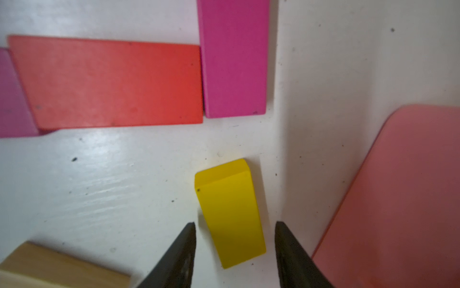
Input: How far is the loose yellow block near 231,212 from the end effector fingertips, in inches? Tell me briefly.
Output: Distance from the claw tips to the loose yellow block near 231,212 is estimated at 0.6in.
